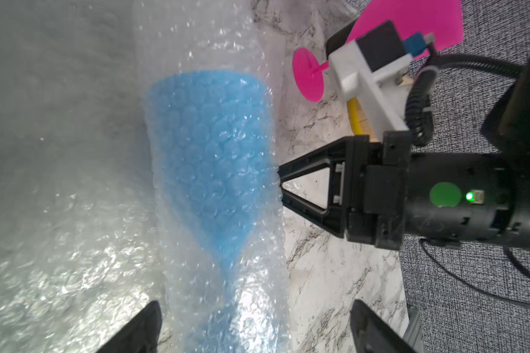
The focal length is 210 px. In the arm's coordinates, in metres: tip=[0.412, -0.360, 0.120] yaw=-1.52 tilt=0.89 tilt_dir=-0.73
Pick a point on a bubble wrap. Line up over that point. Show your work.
Bubble wrap: at (202, 64)
Going straight down, the gripper lands at: (220, 294)
Error right in the picture ≈ -0.016 m
Error up in the picture ≈ 0.117 m
Picture right, in the arm's axes = (cos(yaw), sin(yaw)) = (cos(-1.52), sin(-1.52)) = (0.051, -0.999)
Picture up, in the arm's axes = (-sin(yaw), cos(yaw)) = (0.999, 0.051)
Move = error right × picture right + error up × picture up = -0.016 × (0.051, -0.999) + 0.117 × (0.999, 0.051) = (0.116, 0.022) m
Goal = tip + move = (0.412, -0.360) + (0.116, 0.022) = (0.528, -0.338) m
Distance to move = √(0.116² + 0.022²) = 0.118 m
Already lined up (within 0.02 m)? 0.118 ≥ 0.02, so no
